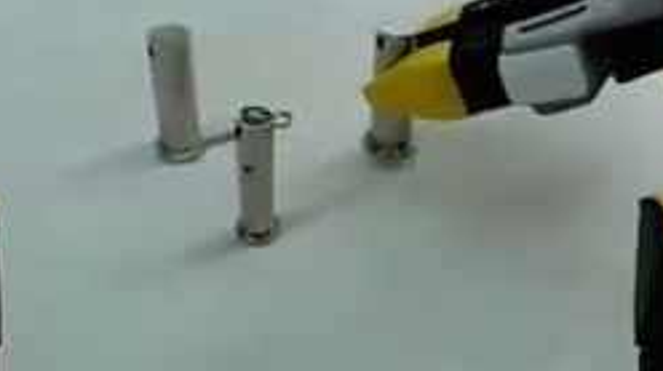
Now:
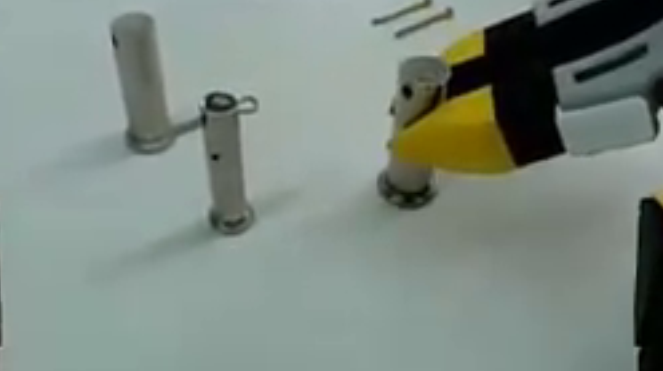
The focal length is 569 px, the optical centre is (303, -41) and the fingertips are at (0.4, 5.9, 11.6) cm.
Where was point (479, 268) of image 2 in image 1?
[494, 276]
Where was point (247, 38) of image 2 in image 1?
[276, 53]
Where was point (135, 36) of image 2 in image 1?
[172, 47]
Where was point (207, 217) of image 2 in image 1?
[234, 228]
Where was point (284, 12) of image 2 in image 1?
[315, 28]
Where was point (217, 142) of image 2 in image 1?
[251, 155]
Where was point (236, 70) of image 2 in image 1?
[266, 83]
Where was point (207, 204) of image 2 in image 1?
[235, 214]
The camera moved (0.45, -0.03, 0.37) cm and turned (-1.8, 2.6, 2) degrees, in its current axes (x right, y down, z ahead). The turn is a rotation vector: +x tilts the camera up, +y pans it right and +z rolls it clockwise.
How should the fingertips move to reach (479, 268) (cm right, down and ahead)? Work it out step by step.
Same point in image 1: (494, 276)
Lens distortion: too large to triangulate
Depth by eye ≈ 19.0 cm
Right of the camera ≈ 6.9 cm
Down from the camera ≈ 12.0 cm
Offset = (right, down, depth) - fingertips = (6.9, 12.0, 19.0) - (0.4, 5.9, 11.6) = (6.5, 6.1, 7.4) cm
Between the fingers? no
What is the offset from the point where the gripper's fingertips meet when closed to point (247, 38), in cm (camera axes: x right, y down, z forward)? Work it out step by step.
Same point in image 1: (276, 53)
Lens distortion: small
With the camera's turn undone = (276, 53) rotated by (1.8, -2.6, -2) degrees = (253, 36)
Shift in x = 253 - 247 = 6 px, too small to triangulate
Depth by eye ≈ 34.4 cm
Right of the camera = (x - centre x) · depth / focal length = (247 - 303) · 34.4 / 569 = -3.4 cm
Down from the camera = (y - centre y) · depth / focal length = (38 - (-41)) · 34.4 / 569 = 4.8 cm
Offset = (right, down, depth) - fingertips = (-3.4, 4.8, 34.4) - (0.4, 5.9, 11.6) = (-3.8, -1.1, 22.8) cm
Between the fingers? no
